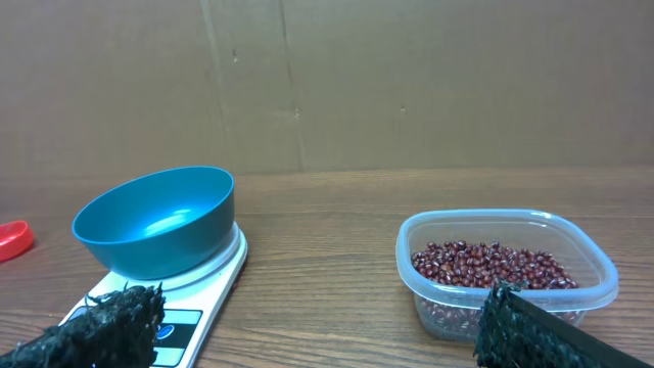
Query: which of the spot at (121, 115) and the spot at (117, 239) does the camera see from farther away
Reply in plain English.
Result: In this photo, of the spot at (121, 115) and the spot at (117, 239), the more distant one is the spot at (121, 115).
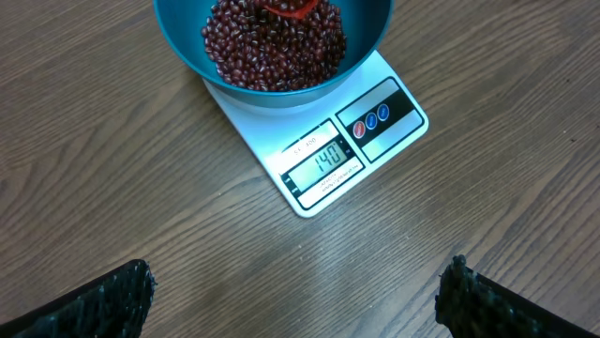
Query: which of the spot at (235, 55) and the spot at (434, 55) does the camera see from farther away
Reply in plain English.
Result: In this photo, of the spot at (235, 55) and the spot at (434, 55), the more distant one is the spot at (434, 55).
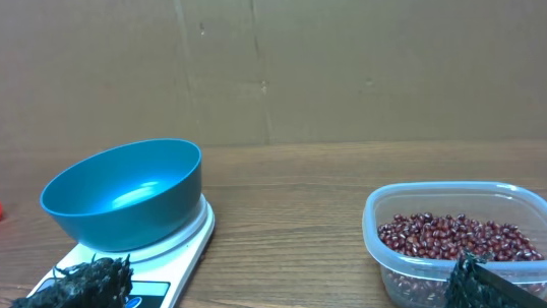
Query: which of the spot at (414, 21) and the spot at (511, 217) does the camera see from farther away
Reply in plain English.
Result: In this photo, of the spot at (414, 21) and the spot at (511, 217), the more distant one is the spot at (414, 21).
